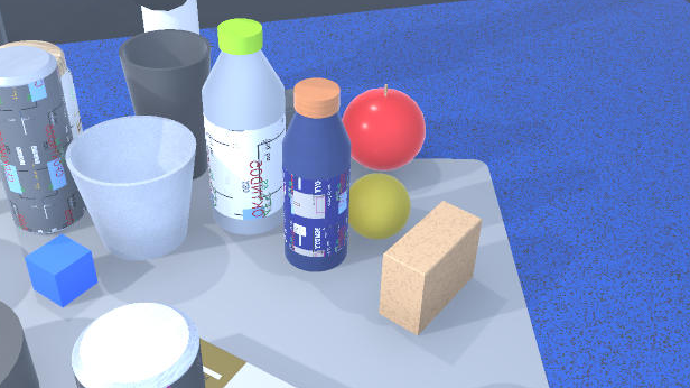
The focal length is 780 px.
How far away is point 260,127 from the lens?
54.9 cm

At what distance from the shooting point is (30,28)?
229.5cm

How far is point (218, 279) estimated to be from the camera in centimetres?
56.6

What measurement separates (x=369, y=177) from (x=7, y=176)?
25.8 cm

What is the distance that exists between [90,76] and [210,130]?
0.949ft

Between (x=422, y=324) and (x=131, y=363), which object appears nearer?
(x=131, y=363)

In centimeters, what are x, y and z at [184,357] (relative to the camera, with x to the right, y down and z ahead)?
(-6.8, 6.9, 33.9)

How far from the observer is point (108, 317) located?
13.95 inches

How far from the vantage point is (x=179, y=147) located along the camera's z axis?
0.588 m

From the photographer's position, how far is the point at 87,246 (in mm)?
591

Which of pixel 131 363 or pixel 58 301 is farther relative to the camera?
pixel 58 301

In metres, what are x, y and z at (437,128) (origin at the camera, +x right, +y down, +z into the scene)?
(0.088, -0.062, 0.733)

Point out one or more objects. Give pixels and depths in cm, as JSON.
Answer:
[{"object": "can", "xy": [29, 136], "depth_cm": 54.4}, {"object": "bottle", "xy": [244, 131], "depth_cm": 54.7}]

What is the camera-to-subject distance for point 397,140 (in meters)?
0.634

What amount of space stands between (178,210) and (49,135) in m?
0.101

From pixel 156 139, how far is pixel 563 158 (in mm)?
358

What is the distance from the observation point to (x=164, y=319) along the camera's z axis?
1.163 ft

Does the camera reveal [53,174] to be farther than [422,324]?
Yes
